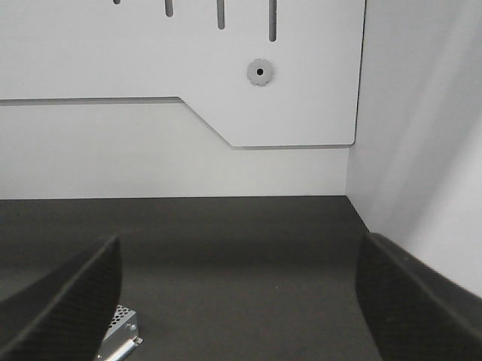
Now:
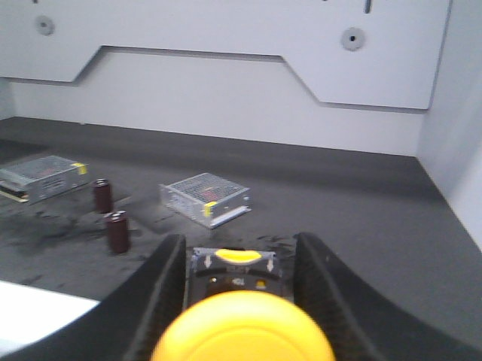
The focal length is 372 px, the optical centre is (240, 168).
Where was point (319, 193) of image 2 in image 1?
[240, 281]
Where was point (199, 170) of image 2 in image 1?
hidden
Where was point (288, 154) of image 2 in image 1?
[203, 214]
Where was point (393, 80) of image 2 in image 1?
[311, 115]
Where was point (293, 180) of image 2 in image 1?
[207, 261]
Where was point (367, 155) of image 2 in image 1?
[294, 201]
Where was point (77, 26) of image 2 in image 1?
out of view
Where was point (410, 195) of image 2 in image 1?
[349, 265]
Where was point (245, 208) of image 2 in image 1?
[134, 341]
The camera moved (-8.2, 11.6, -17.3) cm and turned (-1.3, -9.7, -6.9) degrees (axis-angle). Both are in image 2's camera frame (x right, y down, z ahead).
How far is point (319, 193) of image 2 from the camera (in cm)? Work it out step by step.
Match in image 1: (240, 281)
Lens distortion: small
With the camera's turn undone = (240, 281) rotated by (1.3, 9.7, 6.9) degrees = (290, 276)
Disparity in y = 276 - 193 = 83 px
Pixels from centre = 276 - 168 = 108 px
Depth = (focal length * move down - pixels from centre * move ahead) / disparity = (372 * 11.6 - 108 * (-17.3)) / 83 = (4315.2 - (-1868.4)) / 83 = 6183.6 / 83 = 74.5 cm
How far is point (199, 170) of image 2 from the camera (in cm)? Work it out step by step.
Match in image 1: hidden, so can't triangulate
Estimated depth ~ 83.9 cm
